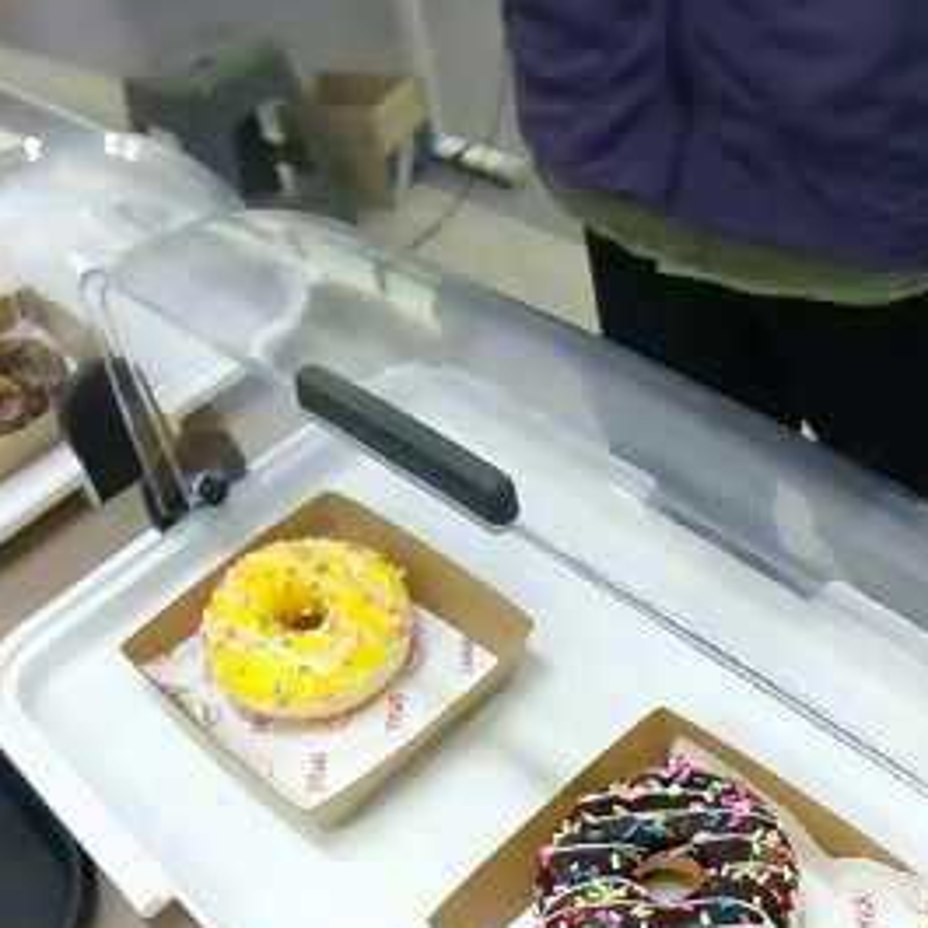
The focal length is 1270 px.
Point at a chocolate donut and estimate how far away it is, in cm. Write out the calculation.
Position in the image: (684, 824)
Opposite edges: (537, 915), (792, 852)
Apparent span = sqrt((792 - 537)^2 + (915 - 852)^2) = 263 px
Real span: about 9.3 cm
Distance = focal length * real span / apparent span = 1270 * 9.3 / 263 = 44.9 cm
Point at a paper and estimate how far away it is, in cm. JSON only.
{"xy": [870, 915], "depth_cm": 42.5}
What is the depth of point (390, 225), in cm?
258.0
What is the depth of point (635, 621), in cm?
55.2
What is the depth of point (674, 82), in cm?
62.4
